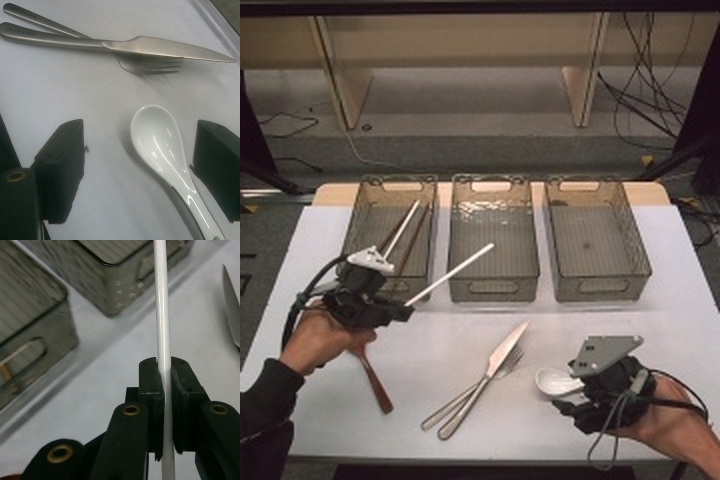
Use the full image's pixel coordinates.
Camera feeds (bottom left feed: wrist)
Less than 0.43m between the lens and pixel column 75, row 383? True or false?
True
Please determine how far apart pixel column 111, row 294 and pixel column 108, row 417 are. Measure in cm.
I'd say 11.3cm.
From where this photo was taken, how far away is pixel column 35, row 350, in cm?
Looks like 17.3cm.
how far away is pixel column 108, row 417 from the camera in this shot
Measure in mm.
That's 202mm.
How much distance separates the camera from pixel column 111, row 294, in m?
0.200m.
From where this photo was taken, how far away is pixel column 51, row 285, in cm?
It's about 17.3cm away.
